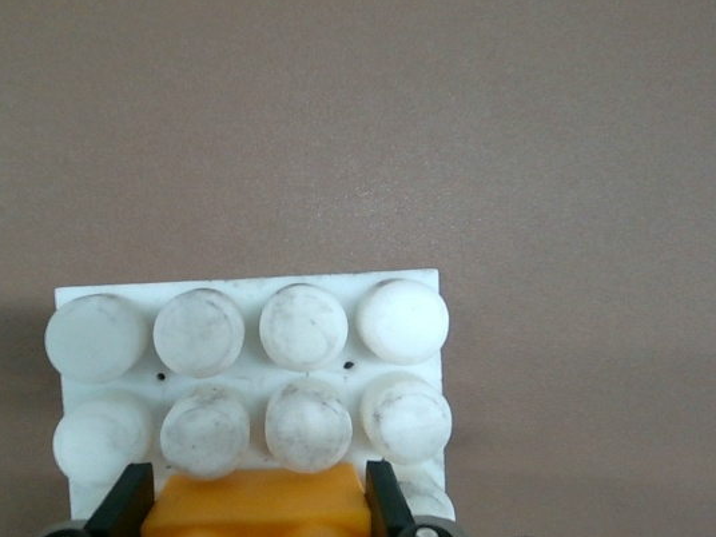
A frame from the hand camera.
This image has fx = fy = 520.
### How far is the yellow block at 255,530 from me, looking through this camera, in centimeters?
14.0

